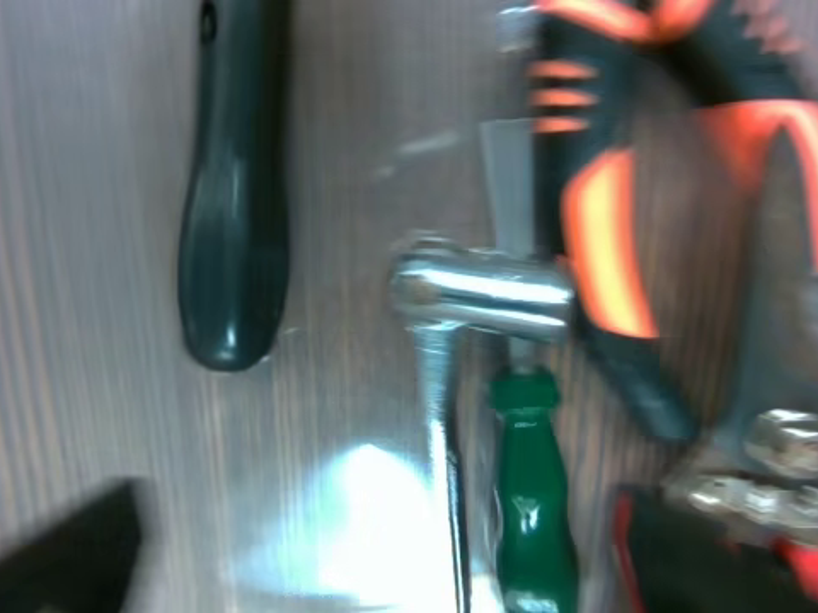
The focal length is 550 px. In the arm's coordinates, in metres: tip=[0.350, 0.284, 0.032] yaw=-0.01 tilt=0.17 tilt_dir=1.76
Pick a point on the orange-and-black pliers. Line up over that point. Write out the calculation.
Orange-and-black pliers: pixel (767, 487)
Where the gripper would land: (388, 403)
Offset right in the image ≈ 0.076 m
Offset up in the image ≈ -0.005 m
Image right, in the arm's axes = (cos(yaw), sin(yaw)) = (cos(-0.01), sin(-0.01)) = (1.000, -0.010)
Image up, in the arm's axes = (-sin(yaw), cos(yaw)) = (0.010, 1.000)
Move = offset right · image right + offset up · image up = 0.076 · (1.000, -0.010) + (-0.005) · (0.010, 1.000) = (0.076, -0.006) m
New position = tip + move = (0.350, 0.284) + (0.076, -0.006) = (0.426, 0.278) m
Distance to move = √(0.076² + (-0.006)²) = 0.076 m
Already lined up (within 0.02 m)? 0.076 ≥ 0.02, so no
